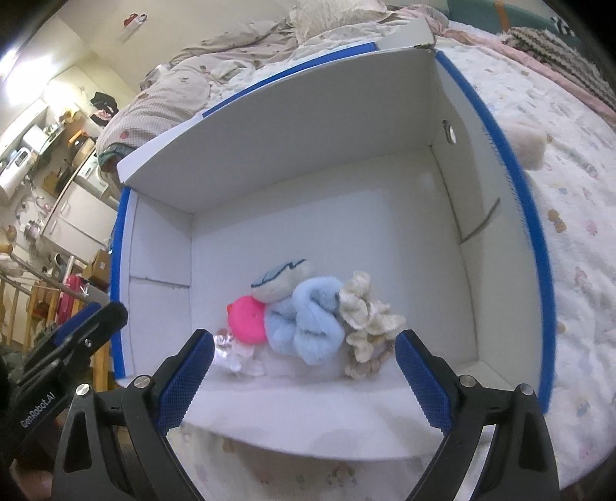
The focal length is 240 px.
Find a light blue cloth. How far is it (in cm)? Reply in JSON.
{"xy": [314, 322], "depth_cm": 15.5}
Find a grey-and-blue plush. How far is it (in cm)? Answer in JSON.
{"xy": [279, 283], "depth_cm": 19.2}
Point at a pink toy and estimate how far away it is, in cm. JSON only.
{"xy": [248, 320], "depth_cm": 21.1}
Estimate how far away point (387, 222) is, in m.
0.208
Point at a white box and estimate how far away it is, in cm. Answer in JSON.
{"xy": [347, 162], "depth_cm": 23.3}
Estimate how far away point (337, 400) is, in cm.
15.4
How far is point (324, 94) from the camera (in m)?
0.145
